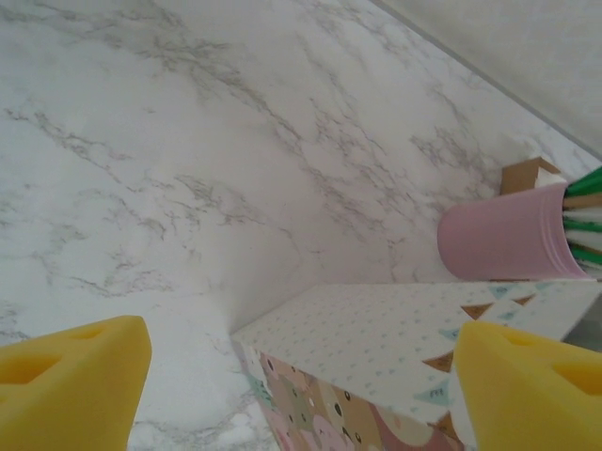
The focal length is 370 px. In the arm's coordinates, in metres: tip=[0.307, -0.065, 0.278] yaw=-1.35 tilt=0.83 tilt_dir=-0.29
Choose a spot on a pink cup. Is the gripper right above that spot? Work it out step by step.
Pink cup: pixel (504, 237)
Spot straight below the gripper: (165, 305)
Offset right in the picture ≈ 0.345 m
Offset up in the picture ≈ 0.076 m
Picture right, in the arm's axes = (cos(yaw), sin(yaw)) = (cos(-1.35), sin(-1.35)) = (0.219, -0.976)
Picture up, in the arm's axes = (-sin(yaw), cos(yaw)) = (0.976, 0.219)
Move = offset right × picture right + offset up × picture up = 0.345 × (0.219, -0.976) + 0.076 × (0.976, 0.219) = (0.150, -0.320) m
Goal = tip + move = (0.307, -0.065) + (0.150, -0.320) = (0.457, -0.385) m
Length of the move = √(0.150² + (-0.320)²) = 0.353 m
Lined up (within 0.02 m)? 0.353 ≥ 0.02, so no
